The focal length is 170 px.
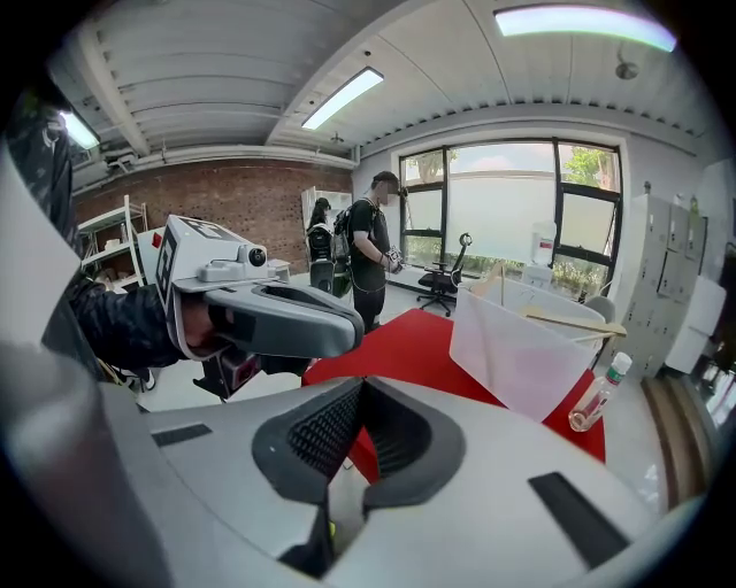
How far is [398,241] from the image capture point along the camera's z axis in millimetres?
3487

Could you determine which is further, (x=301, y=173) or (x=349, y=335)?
(x=301, y=173)

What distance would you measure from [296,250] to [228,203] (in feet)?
4.773

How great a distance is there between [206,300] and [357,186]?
4.203 metres

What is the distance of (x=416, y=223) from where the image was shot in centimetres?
324.3

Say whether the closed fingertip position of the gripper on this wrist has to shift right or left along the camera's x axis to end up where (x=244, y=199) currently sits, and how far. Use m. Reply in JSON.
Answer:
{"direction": "left", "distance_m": 2.016}

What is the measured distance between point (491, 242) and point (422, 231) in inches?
49.71

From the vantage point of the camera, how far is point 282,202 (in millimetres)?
2757

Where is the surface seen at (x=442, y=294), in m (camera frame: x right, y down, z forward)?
(1.181, 0.034, 2.651)

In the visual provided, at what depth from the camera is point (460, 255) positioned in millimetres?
2181

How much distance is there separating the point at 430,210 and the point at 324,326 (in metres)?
3.445

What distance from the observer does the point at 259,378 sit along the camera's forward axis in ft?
4.514

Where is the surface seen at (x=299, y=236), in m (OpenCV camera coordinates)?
(-1.318, -1.091, 3.153)

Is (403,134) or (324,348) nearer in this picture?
(324,348)

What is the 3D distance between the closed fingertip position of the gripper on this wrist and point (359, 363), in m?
0.436

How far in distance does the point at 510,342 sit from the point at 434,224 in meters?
3.133

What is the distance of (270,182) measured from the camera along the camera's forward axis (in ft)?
8.230

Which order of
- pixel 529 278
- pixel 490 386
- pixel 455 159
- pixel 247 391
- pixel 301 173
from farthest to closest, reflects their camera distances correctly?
1. pixel 301 173
2. pixel 455 159
3. pixel 529 278
4. pixel 247 391
5. pixel 490 386

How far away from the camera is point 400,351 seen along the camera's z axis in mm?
554

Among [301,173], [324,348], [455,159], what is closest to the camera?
[324,348]

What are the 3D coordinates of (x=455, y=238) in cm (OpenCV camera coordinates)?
(151.7, -93.5, 275.1)

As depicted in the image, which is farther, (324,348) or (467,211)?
(467,211)

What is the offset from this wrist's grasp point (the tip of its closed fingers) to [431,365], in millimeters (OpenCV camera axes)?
(198, 167, 375)

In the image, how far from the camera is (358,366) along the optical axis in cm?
49.7

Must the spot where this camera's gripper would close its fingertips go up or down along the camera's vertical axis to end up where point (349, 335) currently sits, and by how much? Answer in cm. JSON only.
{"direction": "up", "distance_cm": 2.9}

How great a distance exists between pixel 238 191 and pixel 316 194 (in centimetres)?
135.3

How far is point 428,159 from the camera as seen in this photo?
2.606 metres
